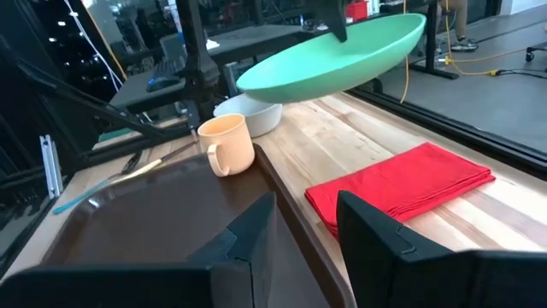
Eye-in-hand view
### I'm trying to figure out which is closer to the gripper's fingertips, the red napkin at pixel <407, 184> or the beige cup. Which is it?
The red napkin

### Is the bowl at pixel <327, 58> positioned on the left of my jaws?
No

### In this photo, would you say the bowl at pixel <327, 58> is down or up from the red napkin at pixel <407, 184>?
Up

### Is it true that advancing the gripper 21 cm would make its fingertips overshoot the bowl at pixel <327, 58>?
No

